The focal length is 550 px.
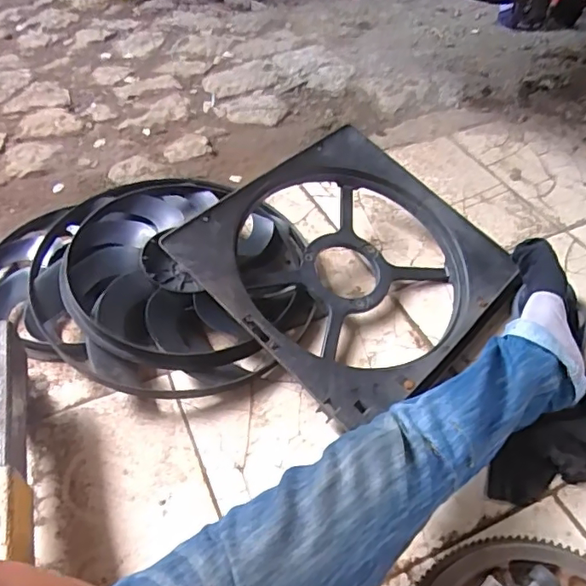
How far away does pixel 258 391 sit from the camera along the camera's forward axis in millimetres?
838

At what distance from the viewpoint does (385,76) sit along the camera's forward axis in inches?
60.09

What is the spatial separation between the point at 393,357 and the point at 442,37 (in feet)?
4.247

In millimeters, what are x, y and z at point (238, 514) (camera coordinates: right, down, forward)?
(-48, 196, 484)

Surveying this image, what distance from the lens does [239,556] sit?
17.26 inches

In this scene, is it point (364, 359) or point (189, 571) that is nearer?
point (189, 571)

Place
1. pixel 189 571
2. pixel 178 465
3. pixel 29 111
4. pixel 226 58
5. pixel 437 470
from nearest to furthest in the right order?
pixel 189 571
pixel 437 470
pixel 178 465
pixel 29 111
pixel 226 58

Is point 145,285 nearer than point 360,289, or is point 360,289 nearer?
point 145,285

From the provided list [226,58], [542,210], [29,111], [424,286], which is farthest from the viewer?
[226,58]

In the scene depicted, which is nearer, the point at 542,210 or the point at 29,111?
the point at 542,210

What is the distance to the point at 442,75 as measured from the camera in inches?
58.49

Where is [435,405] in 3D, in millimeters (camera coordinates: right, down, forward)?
(168, 133, 644)

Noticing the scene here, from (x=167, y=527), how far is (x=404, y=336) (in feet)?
1.522

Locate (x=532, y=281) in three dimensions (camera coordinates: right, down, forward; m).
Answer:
(0.387, -0.019, 0.882)

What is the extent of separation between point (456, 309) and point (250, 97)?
93.2cm

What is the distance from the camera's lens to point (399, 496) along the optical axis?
1.723 ft

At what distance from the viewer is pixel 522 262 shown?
891 millimetres

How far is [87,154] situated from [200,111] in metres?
0.358

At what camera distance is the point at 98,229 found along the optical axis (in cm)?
95.2

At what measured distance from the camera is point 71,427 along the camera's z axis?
2.629 ft

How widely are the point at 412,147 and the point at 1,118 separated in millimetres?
1036

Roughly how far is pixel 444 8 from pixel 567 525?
1.787 m

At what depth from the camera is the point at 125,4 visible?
1.937 metres
